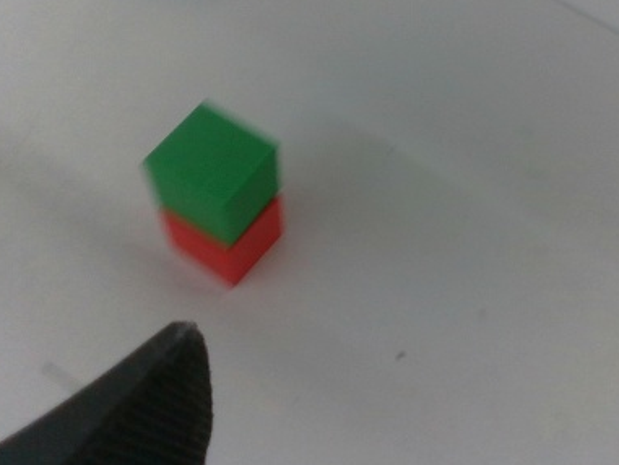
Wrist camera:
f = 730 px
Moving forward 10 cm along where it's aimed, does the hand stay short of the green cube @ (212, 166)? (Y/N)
Y.
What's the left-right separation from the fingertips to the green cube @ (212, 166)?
Should be 10.4 cm to the left.
